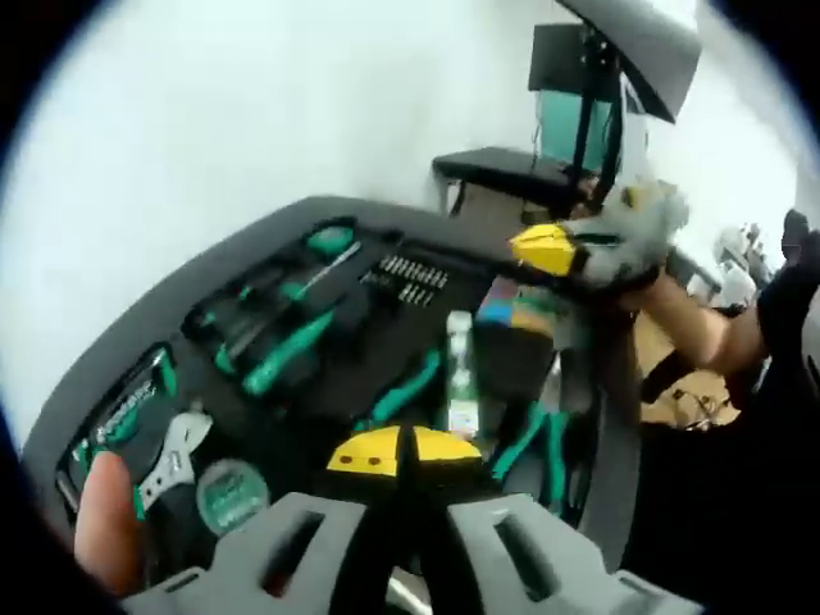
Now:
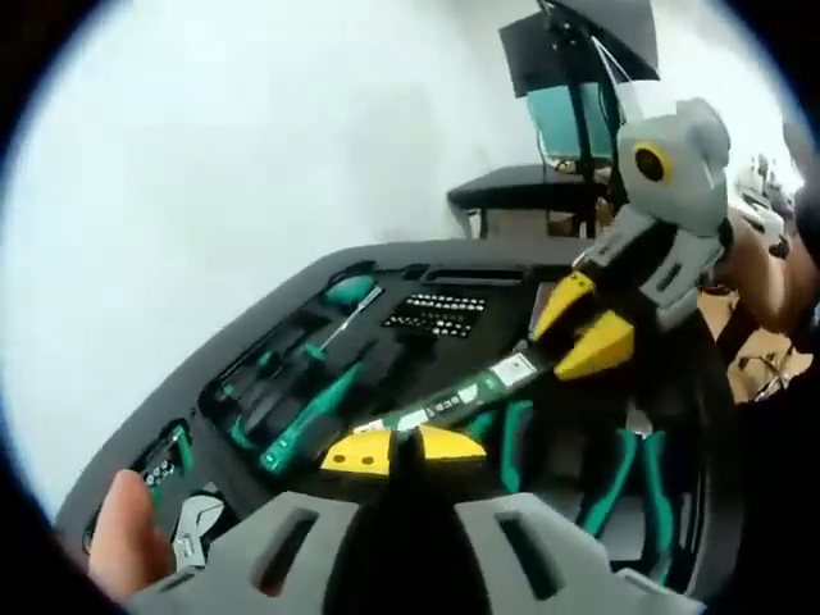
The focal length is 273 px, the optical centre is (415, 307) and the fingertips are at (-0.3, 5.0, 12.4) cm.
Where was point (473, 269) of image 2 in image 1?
[443, 247]
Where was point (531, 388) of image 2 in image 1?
[472, 359]
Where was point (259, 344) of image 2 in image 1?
[239, 277]
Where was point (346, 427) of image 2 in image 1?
[323, 362]
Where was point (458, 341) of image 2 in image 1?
[419, 308]
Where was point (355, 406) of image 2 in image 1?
[330, 346]
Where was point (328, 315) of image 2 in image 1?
[308, 260]
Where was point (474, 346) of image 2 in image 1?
[432, 315]
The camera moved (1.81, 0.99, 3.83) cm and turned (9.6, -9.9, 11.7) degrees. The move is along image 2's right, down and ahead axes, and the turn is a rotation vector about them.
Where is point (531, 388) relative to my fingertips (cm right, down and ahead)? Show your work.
Same point in image 1: (472, 359)
Lens distortion: too large to triangulate
Depth by eye ≈ 13.9 cm
Right of the camera ≈ 6.5 cm
Down from the camera ≈ 4.6 cm
Offset = (right, down, depth) − fingertips = (6.5, 4.6, 13.9) − (-0.3, 5.0, 12.4) = (6.8, -0.4, 1.5) cm
Between the fingers? no
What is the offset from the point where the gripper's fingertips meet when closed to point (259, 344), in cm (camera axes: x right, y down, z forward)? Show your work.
Same point in image 1: (239, 277)
Lens distortion: too large to triangulate
Depth by eye ≈ 26.9 cm
Right of the camera ≈ -17.6 cm
Down from the camera ≈ 4.1 cm
Offset = (right, down, depth) − fingertips = (-17.6, 4.1, 26.9) − (-0.3, 5.0, 12.4) = (-17.3, -0.9, 14.5) cm
Between the fingers? no
